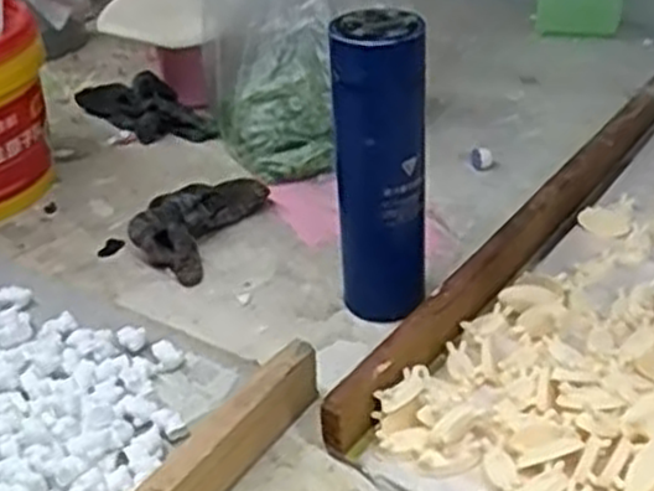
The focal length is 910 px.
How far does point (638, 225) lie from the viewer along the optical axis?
0.757 meters

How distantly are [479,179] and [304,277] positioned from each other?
0.719 ft

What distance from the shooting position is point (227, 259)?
78.1 cm

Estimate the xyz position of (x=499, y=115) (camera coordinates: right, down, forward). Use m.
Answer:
(0.185, -0.138, 0.973)

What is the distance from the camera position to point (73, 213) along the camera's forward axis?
2.764ft

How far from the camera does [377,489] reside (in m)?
0.559

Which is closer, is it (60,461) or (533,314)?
(60,461)

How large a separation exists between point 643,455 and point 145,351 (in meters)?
0.344

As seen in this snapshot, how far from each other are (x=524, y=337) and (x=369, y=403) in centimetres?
13.4

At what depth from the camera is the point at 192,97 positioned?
98.9 centimetres

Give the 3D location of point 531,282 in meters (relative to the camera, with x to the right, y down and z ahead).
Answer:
(0.153, 0.027, 0.679)

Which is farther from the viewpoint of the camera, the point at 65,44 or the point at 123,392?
the point at 65,44

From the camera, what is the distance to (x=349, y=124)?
0.615 m

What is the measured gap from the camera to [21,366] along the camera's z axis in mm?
639

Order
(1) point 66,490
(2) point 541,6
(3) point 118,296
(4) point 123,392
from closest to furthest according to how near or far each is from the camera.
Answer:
(1) point 66,490 → (4) point 123,392 → (3) point 118,296 → (2) point 541,6

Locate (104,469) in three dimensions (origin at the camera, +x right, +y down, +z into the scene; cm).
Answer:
(-13.6, 13.7, 55.9)

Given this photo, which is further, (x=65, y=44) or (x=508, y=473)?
(x=65, y=44)

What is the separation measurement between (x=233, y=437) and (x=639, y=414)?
0.818ft

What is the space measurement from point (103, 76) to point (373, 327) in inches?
23.12

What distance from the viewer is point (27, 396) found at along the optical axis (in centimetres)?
61.4

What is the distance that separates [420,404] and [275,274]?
0.216m

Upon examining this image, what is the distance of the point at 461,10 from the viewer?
4.062 ft

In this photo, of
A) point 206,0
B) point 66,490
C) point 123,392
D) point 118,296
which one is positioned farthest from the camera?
point 206,0
